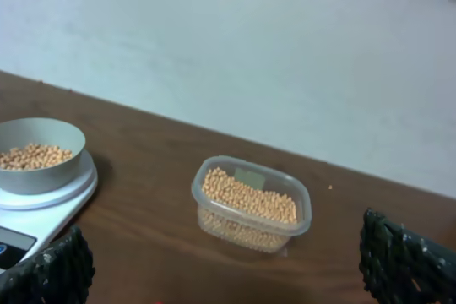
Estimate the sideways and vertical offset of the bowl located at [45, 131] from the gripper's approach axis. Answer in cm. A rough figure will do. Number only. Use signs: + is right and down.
(-24, 6)

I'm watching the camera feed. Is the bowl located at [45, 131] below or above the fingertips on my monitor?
above

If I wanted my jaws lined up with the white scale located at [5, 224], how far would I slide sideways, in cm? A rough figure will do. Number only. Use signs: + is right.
-24

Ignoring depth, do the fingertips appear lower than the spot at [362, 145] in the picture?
yes

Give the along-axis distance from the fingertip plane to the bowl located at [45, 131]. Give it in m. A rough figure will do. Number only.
0.28

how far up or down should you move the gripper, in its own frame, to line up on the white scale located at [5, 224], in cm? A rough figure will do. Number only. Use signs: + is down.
13

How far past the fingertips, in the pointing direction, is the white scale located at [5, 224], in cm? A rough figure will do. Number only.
17

